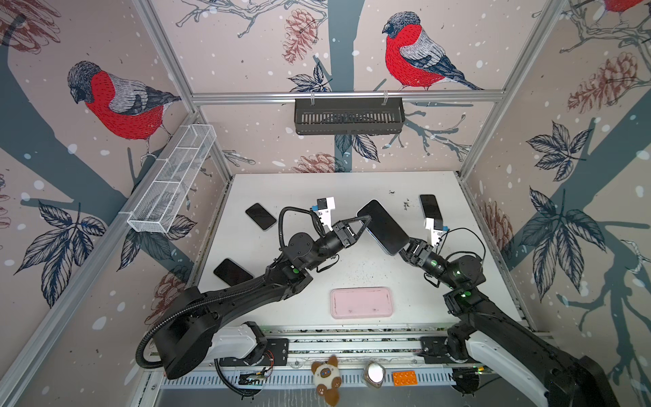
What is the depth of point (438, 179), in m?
1.24
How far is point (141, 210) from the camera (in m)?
0.68
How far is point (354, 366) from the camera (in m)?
0.73
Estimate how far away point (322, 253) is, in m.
0.62
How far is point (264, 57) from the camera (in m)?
0.89
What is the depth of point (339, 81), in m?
0.96
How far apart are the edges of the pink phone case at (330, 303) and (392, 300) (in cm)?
20.5
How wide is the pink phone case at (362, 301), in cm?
9.3
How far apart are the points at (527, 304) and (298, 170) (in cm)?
109.3
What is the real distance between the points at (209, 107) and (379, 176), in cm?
83.0
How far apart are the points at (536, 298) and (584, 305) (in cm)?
17.1
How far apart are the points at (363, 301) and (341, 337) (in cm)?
13.0
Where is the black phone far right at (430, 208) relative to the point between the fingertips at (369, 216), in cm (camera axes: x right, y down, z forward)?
34.5, 0.1, 45.6
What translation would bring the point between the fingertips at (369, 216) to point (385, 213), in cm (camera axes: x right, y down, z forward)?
4.5, -0.8, 0.3
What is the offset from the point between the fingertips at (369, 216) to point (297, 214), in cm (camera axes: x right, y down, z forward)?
-18.9, -0.6, 0.2
